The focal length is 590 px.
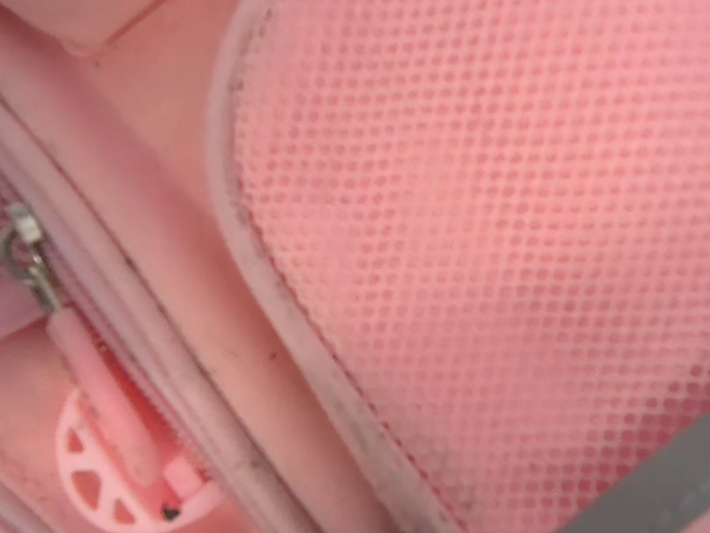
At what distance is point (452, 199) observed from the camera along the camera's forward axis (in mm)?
89

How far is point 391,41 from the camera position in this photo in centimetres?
9.1

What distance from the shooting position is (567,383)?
88 millimetres

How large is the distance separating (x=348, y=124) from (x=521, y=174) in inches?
1.06

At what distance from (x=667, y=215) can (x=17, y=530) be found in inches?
5.06

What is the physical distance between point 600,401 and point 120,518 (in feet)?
0.309

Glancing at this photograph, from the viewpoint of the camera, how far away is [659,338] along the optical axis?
0.084m

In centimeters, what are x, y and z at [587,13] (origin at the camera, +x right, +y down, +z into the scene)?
(3.4, -3.4, 8.9)

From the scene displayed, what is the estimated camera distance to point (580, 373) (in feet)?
0.286

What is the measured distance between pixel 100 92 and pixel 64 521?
77 mm

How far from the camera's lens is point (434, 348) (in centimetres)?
9.2

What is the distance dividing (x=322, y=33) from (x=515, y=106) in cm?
3.1

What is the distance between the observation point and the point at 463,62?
90mm

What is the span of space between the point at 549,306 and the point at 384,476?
0.036 metres

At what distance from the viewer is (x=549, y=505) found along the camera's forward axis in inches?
3.63

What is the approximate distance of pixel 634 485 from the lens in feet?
0.274

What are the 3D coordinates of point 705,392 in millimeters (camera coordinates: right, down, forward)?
(51, 17, 84)

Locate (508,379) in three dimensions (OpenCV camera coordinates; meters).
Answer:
(0.024, 0.016, 0.090)
